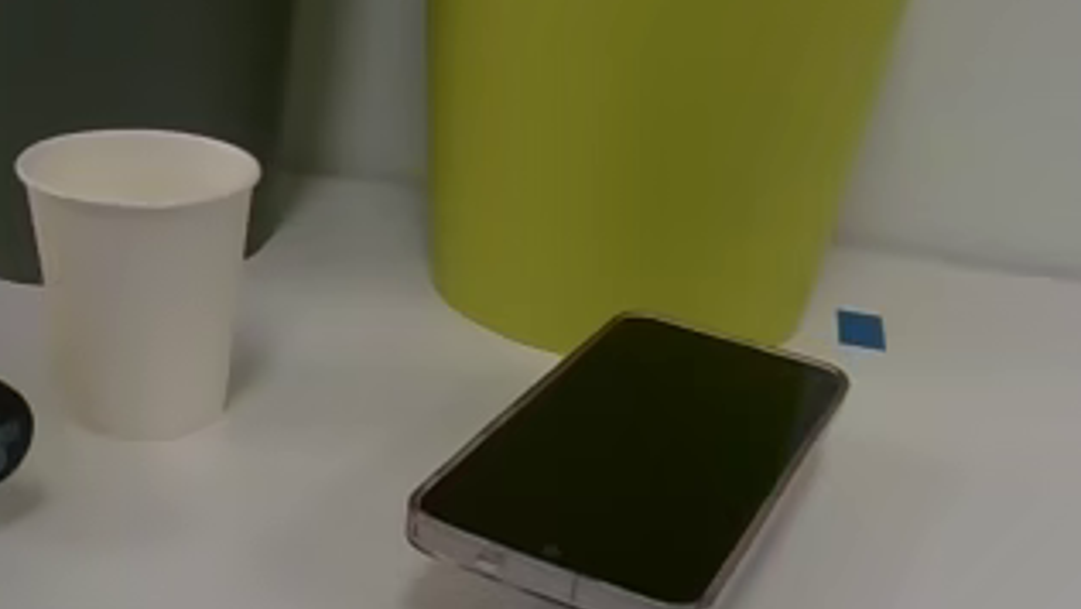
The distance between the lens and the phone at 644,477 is 35.7 cm.
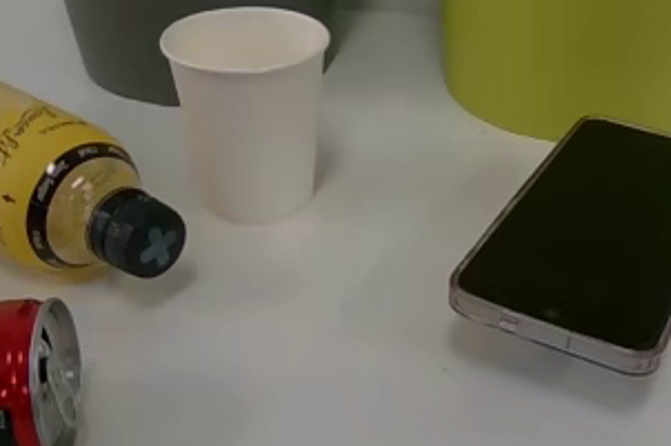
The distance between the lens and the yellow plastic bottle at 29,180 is 33.3 cm.
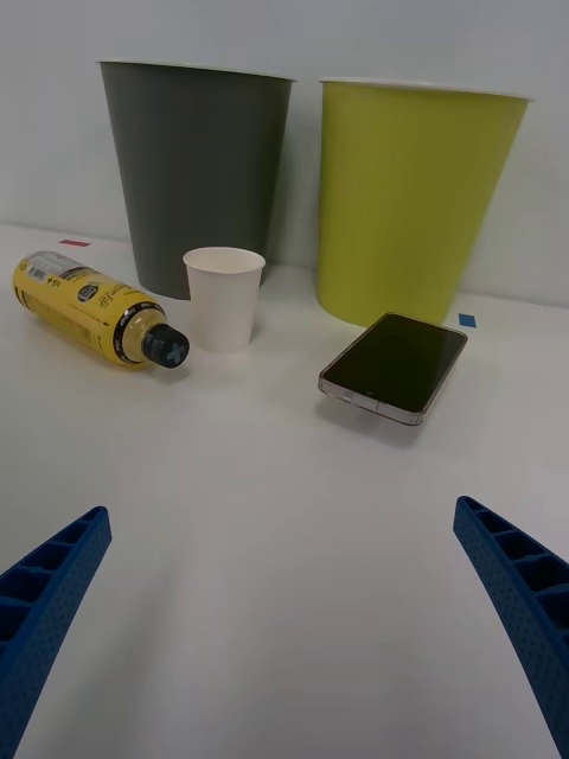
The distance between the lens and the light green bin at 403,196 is 43.0 cm.
